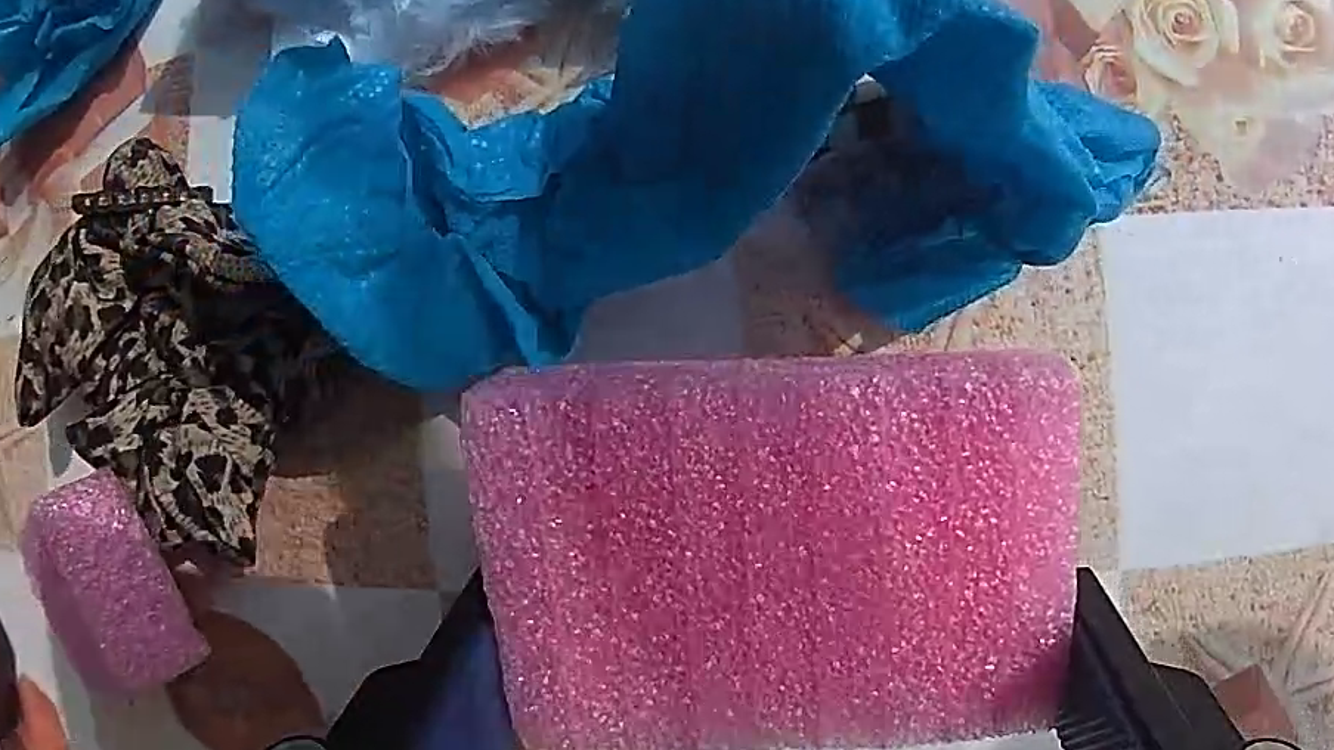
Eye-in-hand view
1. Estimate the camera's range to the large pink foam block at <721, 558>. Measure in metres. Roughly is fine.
It's about 0.10 metres away.
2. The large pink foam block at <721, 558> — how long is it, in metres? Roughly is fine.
Somewhere around 0.07 metres.
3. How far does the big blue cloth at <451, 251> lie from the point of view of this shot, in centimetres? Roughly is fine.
Roughly 12 centimetres from the viewpoint.
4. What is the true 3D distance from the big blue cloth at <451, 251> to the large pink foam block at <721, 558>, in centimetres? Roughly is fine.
Around 6 centimetres, point to point.
